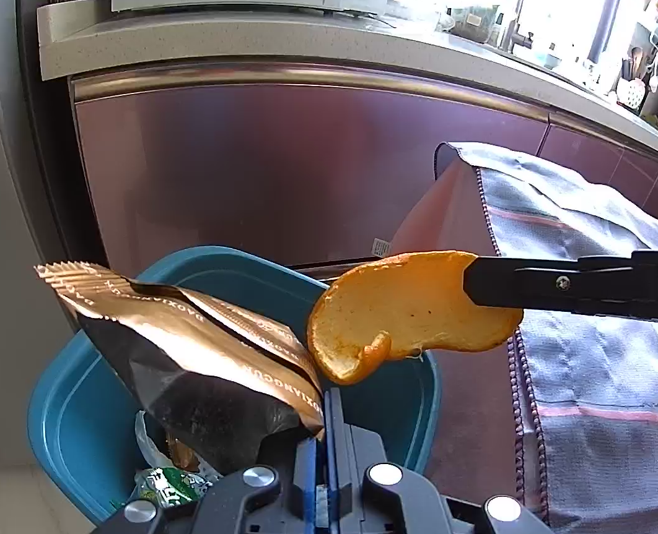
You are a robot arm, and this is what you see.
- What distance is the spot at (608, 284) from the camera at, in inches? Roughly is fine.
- 4in, roughly.
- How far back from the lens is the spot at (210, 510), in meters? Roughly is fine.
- Around 0.06m.
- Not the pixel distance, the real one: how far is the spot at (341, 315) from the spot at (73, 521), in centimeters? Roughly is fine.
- About 81cm.
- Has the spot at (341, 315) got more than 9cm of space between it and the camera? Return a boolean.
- true
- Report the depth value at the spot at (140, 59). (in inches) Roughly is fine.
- The spot at (140, 59) sits about 12in away.
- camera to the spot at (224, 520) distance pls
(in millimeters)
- It's about 58mm away.
